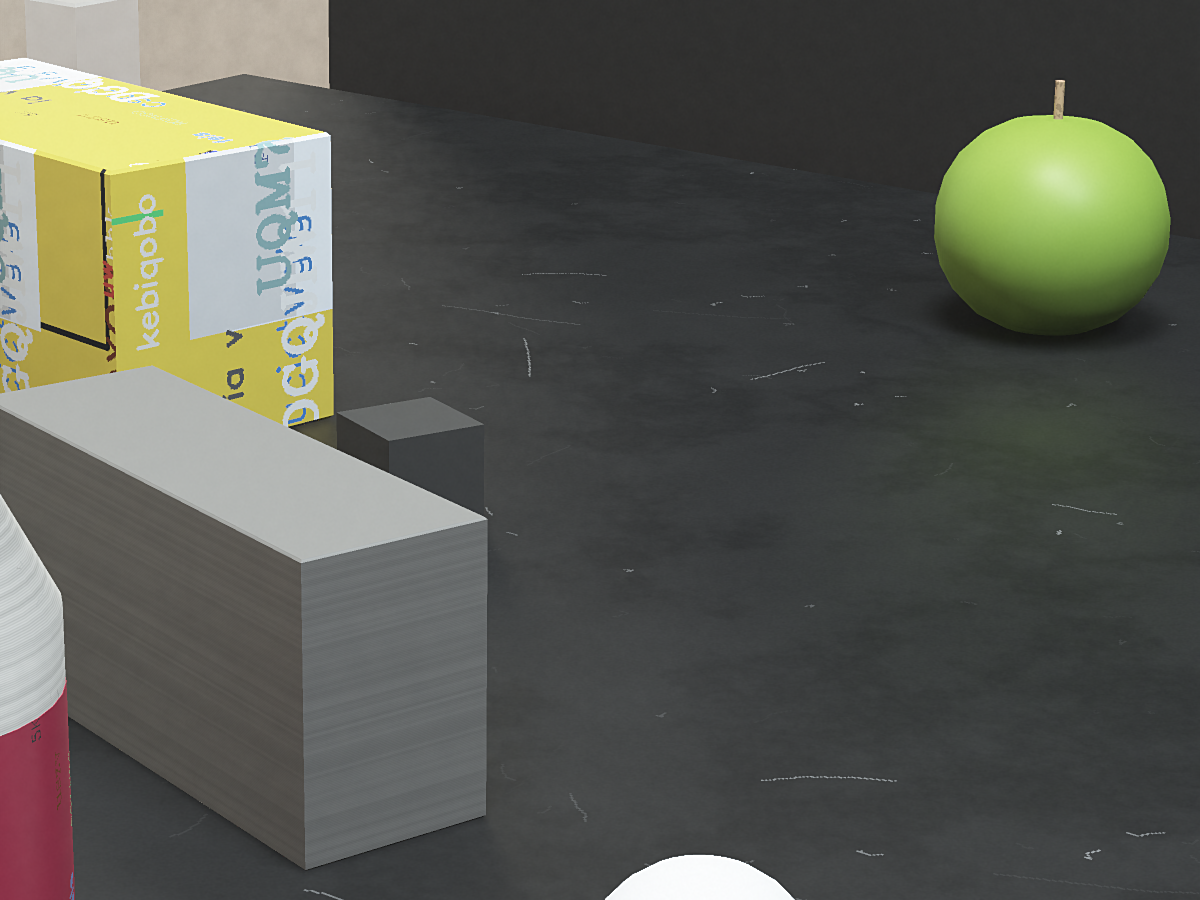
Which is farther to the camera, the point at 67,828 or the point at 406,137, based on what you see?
the point at 406,137

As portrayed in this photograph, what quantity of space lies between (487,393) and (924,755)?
0.239 m

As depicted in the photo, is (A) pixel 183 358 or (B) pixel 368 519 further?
(A) pixel 183 358

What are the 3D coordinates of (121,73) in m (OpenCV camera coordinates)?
(-0.603, -0.474, 3.901)

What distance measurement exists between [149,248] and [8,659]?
0.315 meters

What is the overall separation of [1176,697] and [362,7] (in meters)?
0.677

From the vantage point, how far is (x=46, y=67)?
2.627ft

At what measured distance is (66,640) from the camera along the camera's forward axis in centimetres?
56.8

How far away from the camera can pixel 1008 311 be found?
81.6 cm

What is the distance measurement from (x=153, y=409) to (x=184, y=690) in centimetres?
6.2

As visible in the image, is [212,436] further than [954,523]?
No

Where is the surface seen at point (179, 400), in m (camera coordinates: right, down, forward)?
(-0.078, -0.009, 0.578)

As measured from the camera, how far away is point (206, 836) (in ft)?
1.724

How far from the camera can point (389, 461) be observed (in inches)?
25.99

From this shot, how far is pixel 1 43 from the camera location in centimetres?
422.7

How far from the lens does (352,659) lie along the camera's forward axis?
507mm

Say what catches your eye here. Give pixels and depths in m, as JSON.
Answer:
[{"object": "box", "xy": [163, 242], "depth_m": 0.703}]

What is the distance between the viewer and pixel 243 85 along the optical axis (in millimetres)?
1140
